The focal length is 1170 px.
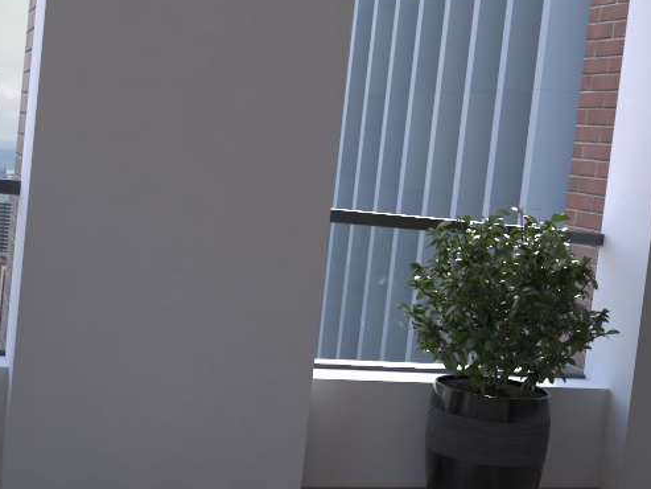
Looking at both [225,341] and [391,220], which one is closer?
[225,341]

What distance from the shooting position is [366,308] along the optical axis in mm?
4468

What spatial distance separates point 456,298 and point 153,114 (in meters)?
1.18

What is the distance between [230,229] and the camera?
3.91 m

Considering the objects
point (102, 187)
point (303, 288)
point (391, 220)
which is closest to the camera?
point (102, 187)

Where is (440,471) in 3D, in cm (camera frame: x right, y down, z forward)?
(40, 79, 407)

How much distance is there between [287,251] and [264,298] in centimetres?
17

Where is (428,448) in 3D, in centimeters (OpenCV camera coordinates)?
(36, 72, 414)

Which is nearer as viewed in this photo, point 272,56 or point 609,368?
point 272,56

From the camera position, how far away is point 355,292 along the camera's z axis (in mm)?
4448

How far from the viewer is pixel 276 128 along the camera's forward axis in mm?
3919

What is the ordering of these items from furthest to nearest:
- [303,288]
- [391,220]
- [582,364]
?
[582,364] > [391,220] > [303,288]

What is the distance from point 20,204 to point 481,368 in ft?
5.42

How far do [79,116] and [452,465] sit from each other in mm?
1707

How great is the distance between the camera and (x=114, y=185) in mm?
3769

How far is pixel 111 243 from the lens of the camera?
149 inches

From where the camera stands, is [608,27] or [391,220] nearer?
[391,220]

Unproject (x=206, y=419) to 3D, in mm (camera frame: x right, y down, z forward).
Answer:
(-399, 588, 3953)

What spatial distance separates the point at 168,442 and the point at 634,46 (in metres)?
2.39

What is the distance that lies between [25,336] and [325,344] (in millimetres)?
1179

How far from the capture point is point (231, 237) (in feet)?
12.8

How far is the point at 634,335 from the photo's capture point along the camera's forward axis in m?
4.49

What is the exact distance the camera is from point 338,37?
3955 millimetres
